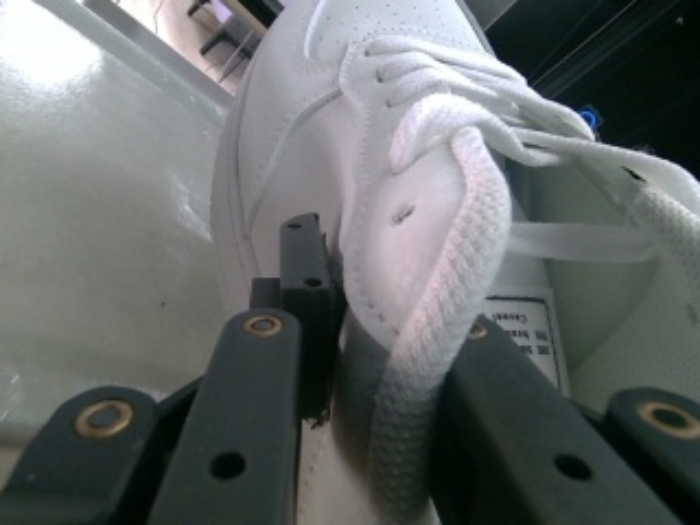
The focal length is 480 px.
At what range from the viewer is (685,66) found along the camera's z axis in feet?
3.98

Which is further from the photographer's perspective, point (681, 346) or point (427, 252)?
point (681, 346)

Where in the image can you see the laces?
(434, 119)

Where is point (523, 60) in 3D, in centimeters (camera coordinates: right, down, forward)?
(48.2, -56.8, 137.2)

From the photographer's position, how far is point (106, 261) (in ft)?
0.55

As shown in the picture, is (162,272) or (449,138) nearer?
(449,138)

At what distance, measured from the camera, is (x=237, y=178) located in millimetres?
149

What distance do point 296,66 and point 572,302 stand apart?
0.10 metres

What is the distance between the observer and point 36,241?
14.7cm

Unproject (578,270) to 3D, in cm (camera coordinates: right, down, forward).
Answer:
(5.3, 0.2, 11.6)

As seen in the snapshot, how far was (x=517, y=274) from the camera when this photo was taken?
0.12 metres

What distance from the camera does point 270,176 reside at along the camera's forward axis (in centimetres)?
13.3

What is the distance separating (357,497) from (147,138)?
222 mm

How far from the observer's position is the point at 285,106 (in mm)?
133

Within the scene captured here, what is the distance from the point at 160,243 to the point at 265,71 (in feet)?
0.31

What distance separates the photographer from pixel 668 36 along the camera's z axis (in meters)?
1.23

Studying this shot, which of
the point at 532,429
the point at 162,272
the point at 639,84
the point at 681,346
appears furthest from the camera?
the point at 639,84

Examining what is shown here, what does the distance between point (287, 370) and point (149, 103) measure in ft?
0.83
